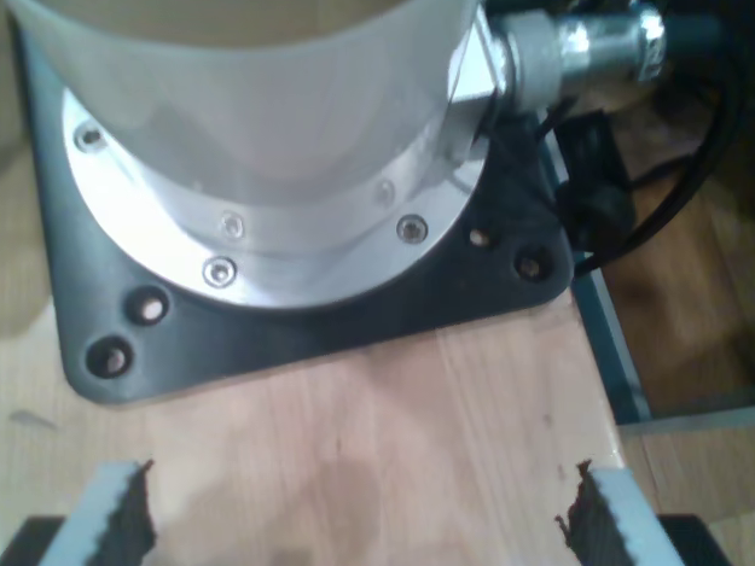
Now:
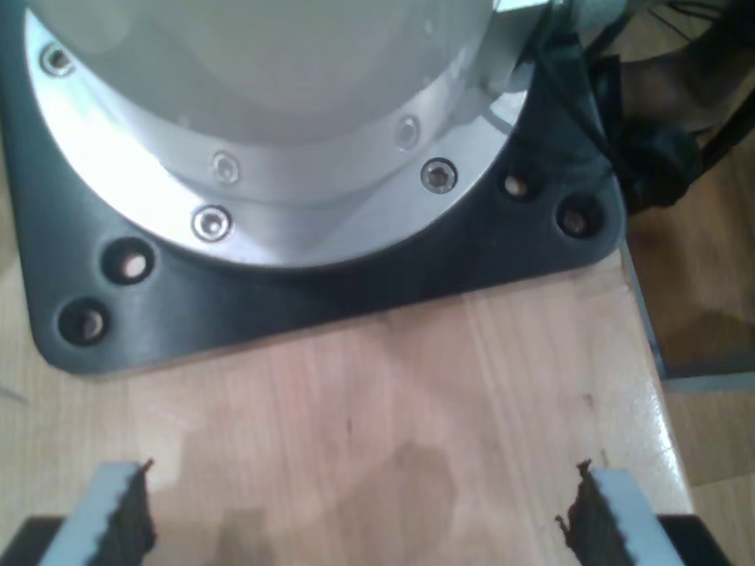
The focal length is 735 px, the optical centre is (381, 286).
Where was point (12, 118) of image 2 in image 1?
[49, 185]
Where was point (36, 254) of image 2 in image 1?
[68, 300]
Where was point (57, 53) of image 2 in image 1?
[89, 133]
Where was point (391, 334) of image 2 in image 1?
[374, 366]
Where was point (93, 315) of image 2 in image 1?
[116, 352]
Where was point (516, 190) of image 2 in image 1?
[479, 241]
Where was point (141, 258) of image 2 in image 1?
[158, 303]
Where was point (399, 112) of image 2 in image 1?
[377, 177]
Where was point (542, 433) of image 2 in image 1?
[507, 450]
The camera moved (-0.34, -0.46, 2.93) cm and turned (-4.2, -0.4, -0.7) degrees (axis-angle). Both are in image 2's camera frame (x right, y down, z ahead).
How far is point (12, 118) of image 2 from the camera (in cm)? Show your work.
Same point in image 1: (49, 185)
Lens distortion: small
With the camera's turn undone = (49, 185) rotated by (4.2, 0.4, 0.7) degrees = (52, 126)
Parallax in x = 52 − 12 = 40 px
Pixels from centre = 52 − 381 = -329 px
Depth = (focal length × move right − pixels from centre × move ahead) / parallax = (735 × (-0.34) − (-329) × 2.93) / 40 = (-249.9 − (-963.97)) / 40 = 714.07 / 40 = 17.9 cm
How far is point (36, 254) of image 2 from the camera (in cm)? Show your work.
Same point in image 1: (68, 300)
Lens distortion: small
With the camera's turn undone = (68, 300) rotated by (4.2, 0.4, 0.7) degrees = (74, 242)
Parallax in x = 74 − 36 = 38 px
Pixels from centre = 74 − 381 = -307 px
Depth = (focal length × move right − pixels from centre × move ahead) / parallax = (735 × (-0.34) − (-307) × 2.93) / 38 = (-249.9 − (-899.51)) / 38 = 649.61 / 38 = 17.1 cm
